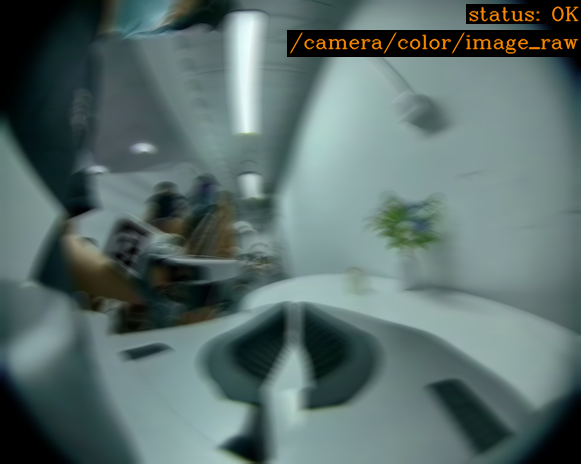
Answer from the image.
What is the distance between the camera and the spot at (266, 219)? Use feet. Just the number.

14.5

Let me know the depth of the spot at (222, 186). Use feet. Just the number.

11.1

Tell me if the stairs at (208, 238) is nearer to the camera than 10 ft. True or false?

true

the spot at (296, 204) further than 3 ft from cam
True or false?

true

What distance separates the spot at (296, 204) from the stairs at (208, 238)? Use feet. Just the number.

4.9

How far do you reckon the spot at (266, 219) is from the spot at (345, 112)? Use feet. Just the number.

12.9

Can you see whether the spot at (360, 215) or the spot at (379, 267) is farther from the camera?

spot at (360, 215)

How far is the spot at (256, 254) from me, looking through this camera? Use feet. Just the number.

13.1

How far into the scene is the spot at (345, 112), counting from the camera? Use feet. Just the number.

2.1

